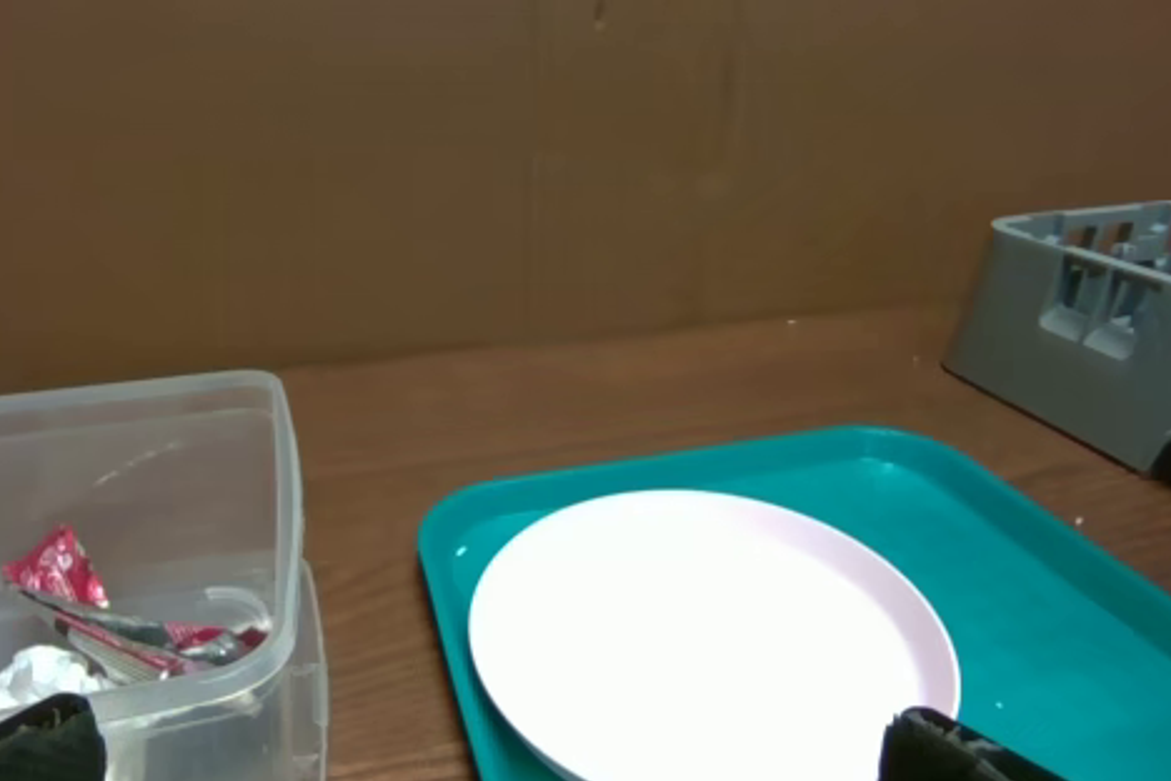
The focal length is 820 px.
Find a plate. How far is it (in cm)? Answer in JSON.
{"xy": [706, 647], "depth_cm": 33.7}
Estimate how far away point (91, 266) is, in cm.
54.0
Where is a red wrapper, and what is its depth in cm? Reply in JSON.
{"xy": [51, 571], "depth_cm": 32.7}
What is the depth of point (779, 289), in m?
0.663
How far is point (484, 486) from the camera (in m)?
0.421
